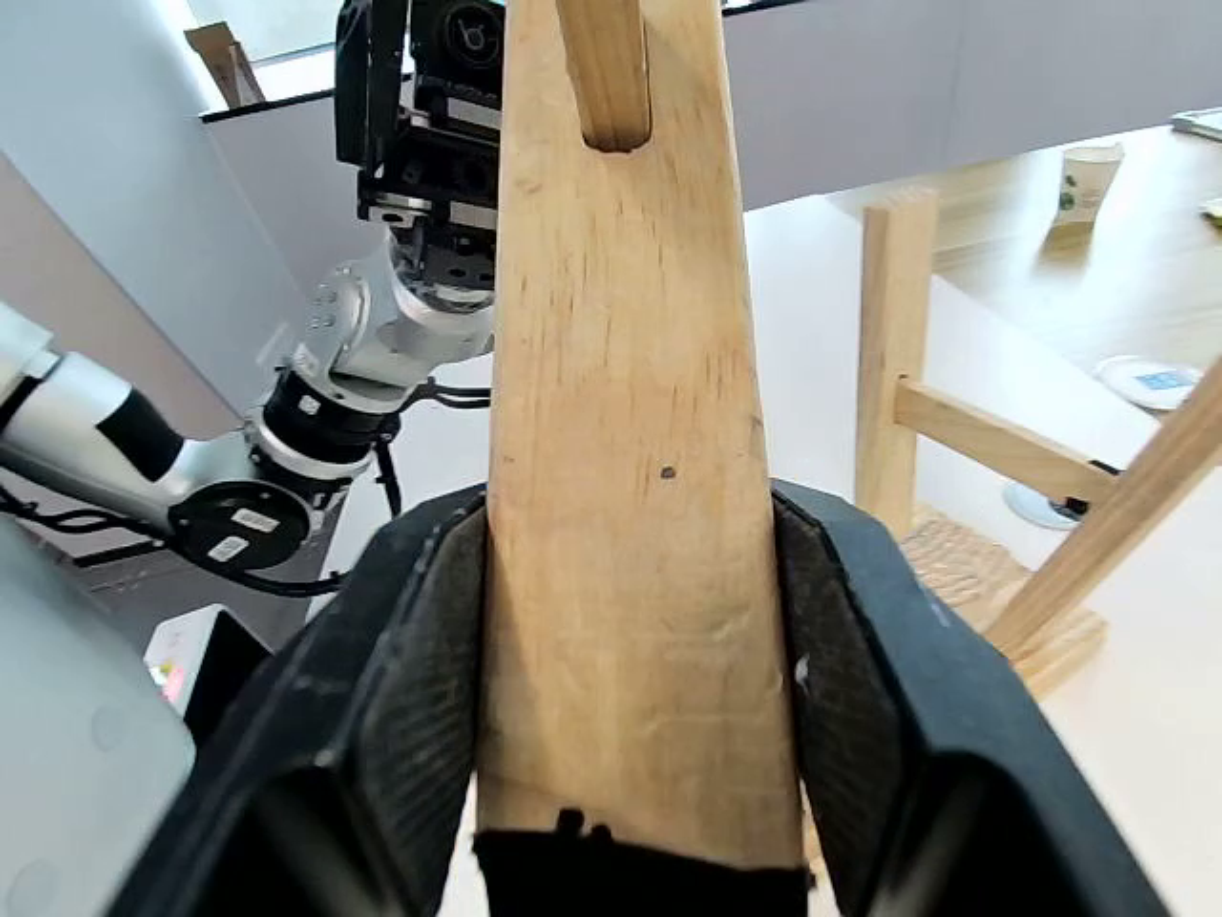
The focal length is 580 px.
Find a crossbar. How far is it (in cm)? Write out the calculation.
Position in the image: (602, 56)
Edges: (572, 79), (647, 67)
Span in pixels = √((647 − 572)² + (79 − 67)²) = 76 px
Physical span ≈ 1.2 cm
Depth = focal length × physical span / span in pixels = 580 × 1.2 / 76 = 9.2 cm
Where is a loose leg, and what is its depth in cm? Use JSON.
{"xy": [623, 384], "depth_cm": 9.1}
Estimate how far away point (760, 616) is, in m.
0.078
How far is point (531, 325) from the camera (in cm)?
9.6
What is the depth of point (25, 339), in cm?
28.7
